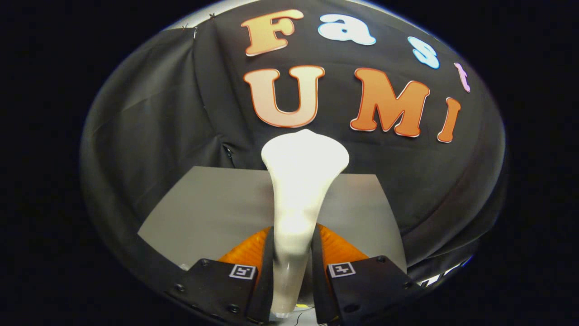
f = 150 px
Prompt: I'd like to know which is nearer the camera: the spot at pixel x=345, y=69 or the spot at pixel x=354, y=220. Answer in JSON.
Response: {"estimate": "spot at pixel x=354, y=220"}

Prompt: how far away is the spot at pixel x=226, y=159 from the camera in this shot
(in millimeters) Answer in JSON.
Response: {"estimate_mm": 864}

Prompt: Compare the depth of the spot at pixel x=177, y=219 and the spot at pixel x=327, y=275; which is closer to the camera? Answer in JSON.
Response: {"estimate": "spot at pixel x=327, y=275"}

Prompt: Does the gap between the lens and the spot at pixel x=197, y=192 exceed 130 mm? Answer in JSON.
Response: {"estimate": true}

